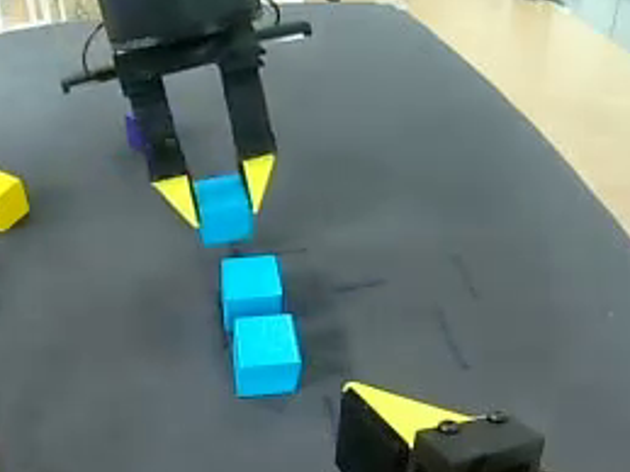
A string stretched from point (387, 154) to point (436, 188) would measure 2.1 inches.
Along the camera's viewing axis, point (8, 305) is 10.7 inches out.
Point (227, 10) lies at roughly 7.4 inches from the camera.
The additional distance from the camera to point (387, 154), beyond point (368, 419), is 13.2 inches.
